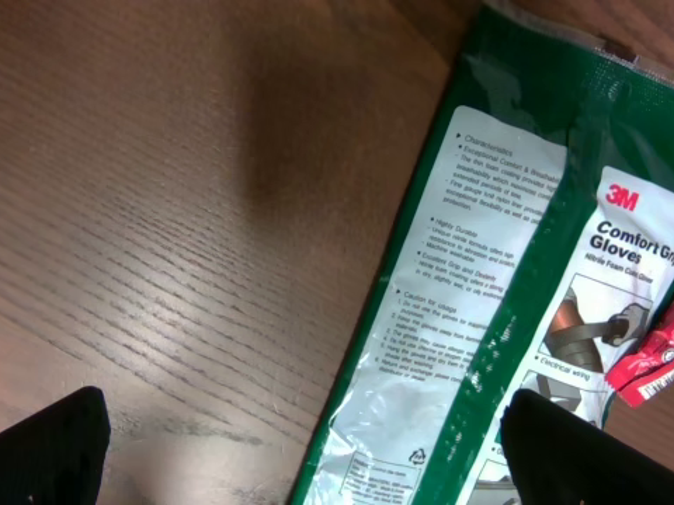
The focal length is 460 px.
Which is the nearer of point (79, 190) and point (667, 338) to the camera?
point (79, 190)

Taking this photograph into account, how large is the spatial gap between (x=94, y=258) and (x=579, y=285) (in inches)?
8.22

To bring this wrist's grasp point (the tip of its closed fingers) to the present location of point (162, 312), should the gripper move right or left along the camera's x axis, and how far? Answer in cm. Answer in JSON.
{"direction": "left", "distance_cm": 6.9}

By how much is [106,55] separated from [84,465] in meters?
0.154

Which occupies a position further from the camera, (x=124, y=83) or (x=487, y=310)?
(x=487, y=310)

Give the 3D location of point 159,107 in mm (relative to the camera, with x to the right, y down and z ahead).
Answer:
(-72, -59, 179)

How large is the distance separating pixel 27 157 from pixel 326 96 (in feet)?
0.410

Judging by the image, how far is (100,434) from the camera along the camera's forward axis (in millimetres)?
90

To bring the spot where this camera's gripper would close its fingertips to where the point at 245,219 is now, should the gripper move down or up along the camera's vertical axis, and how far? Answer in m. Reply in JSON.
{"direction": "up", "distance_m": 0.048}

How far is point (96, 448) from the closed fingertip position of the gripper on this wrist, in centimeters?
4.2

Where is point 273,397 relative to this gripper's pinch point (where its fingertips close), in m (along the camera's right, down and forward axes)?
(-0.022, 0.034, 0.117)

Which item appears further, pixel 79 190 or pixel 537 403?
pixel 79 190

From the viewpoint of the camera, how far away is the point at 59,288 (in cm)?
18.9

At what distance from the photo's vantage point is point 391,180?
198 millimetres

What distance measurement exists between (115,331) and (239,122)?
0.350ft

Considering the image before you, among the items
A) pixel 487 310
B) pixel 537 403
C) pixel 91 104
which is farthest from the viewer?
pixel 487 310

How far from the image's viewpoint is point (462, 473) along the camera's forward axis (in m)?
0.217

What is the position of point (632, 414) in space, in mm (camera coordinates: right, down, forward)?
(148, 81, 238)

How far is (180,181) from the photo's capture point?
18.6 centimetres

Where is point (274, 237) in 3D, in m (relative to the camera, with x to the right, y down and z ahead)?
(-0.027, -0.006, 0.196)

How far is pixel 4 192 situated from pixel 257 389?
0.138 meters

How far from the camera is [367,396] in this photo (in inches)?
8.12

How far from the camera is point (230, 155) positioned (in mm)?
187

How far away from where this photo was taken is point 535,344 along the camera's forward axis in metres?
0.207

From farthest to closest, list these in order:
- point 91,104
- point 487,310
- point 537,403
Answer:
point 487,310 > point 91,104 > point 537,403

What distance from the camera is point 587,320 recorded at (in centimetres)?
20.7

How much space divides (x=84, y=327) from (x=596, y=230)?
225 millimetres
